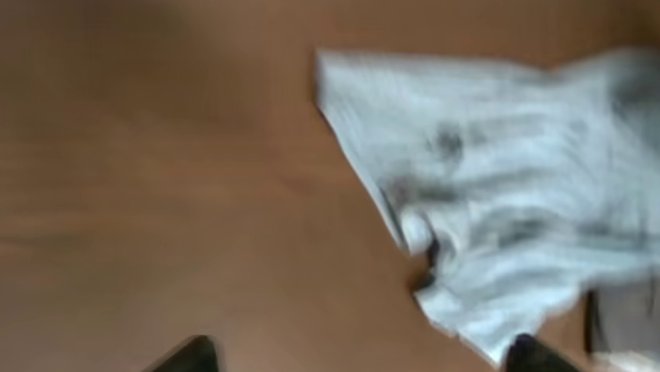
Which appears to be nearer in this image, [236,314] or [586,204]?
[236,314]

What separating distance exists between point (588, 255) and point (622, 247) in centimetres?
4.9

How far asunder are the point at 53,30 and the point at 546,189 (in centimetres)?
41.7

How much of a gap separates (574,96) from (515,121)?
8.9 centimetres

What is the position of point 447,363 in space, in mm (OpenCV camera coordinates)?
(94, 141, 392)

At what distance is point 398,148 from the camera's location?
410 mm

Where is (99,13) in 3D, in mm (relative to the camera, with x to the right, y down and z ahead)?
(-154, -116, 345)

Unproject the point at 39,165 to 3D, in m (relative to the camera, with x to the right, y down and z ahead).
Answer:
(-0.176, -0.012, 0.316)

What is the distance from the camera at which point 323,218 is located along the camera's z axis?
1.233ft

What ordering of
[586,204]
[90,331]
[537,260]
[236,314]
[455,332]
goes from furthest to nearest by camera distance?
[586,204]
[537,260]
[455,332]
[236,314]
[90,331]

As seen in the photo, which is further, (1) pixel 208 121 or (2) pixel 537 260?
(2) pixel 537 260

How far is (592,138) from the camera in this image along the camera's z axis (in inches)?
19.53

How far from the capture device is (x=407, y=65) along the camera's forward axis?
1.404 feet

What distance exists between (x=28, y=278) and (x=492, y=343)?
338 mm

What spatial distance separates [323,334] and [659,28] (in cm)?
54.1

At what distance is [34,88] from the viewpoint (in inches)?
12.71

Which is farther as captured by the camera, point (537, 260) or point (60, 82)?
point (537, 260)

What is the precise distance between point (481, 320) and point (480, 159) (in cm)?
13.9

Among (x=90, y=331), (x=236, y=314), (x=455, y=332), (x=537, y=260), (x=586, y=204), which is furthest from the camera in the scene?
(x=586, y=204)

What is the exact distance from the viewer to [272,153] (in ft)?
1.22

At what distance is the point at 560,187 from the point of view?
46.8cm

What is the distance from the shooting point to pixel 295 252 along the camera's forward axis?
0.36 m

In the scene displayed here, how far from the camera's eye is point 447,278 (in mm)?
405
